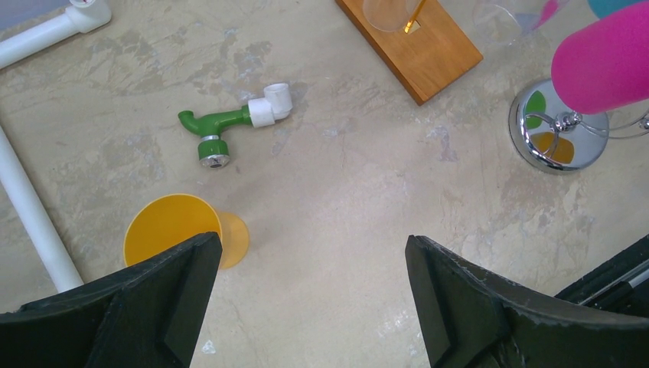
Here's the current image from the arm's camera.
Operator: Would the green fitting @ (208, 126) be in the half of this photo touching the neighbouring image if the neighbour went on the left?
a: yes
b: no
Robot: a
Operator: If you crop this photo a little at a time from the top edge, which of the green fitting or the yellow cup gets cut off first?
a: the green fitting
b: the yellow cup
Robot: a
